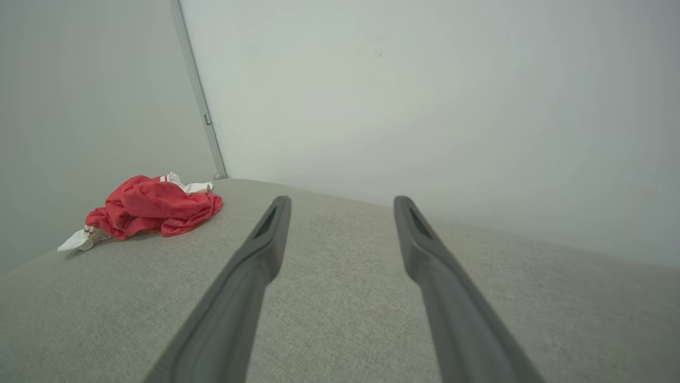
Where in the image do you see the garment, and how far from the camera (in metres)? (149, 207), 0.370 m
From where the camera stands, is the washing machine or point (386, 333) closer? no washing machine in view
